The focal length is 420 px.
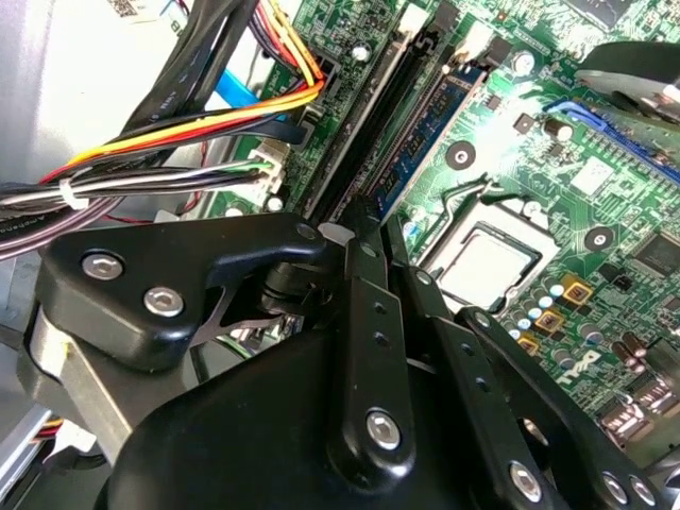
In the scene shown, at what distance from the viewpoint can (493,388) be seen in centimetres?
8.7

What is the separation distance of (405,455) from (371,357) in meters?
0.02

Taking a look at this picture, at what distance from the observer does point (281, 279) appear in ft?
0.37

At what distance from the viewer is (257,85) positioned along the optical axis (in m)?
0.17

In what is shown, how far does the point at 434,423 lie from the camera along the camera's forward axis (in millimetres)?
81

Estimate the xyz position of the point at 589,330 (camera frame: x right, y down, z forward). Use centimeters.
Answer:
(12.2, 3.9, 20.3)

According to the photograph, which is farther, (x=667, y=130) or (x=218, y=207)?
(x=218, y=207)

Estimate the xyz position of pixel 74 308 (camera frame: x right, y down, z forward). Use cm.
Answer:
(-4.3, 0.9, 6.9)

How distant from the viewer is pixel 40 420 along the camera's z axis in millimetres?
130

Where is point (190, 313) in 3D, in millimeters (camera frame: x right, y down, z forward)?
(-26, 11, 74)

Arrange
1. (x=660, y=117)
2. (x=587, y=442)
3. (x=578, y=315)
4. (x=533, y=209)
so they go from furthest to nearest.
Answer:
(x=578, y=315) > (x=533, y=209) > (x=660, y=117) > (x=587, y=442)

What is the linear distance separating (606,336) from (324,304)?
170 mm

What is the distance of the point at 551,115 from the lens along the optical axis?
6.25 inches

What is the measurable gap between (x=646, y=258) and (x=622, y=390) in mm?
84

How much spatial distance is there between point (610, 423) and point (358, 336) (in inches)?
8.80

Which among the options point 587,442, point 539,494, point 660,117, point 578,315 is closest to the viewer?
point 539,494

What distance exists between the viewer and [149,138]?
117 millimetres

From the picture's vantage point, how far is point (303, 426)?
0.224ft

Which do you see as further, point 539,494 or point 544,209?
point 544,209

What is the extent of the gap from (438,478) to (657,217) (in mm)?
169

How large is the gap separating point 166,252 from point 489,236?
5.41 inches

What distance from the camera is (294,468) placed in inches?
2.42

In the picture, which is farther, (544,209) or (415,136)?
(544,209)
